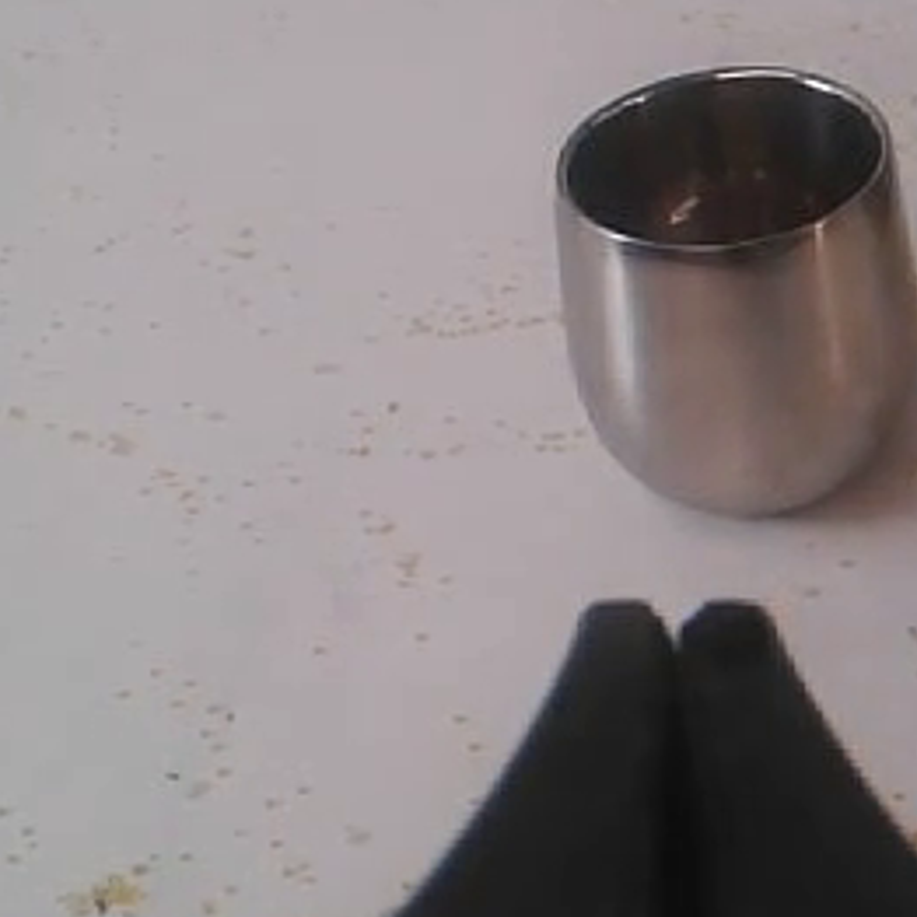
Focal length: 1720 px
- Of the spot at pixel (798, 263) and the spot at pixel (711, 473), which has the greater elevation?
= spot at pixel (798, 263)
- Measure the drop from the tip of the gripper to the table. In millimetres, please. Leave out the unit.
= 153
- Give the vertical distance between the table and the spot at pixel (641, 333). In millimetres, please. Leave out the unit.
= 55
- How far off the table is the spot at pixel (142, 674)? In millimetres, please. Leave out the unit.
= 0
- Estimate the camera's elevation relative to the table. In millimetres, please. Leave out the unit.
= 247
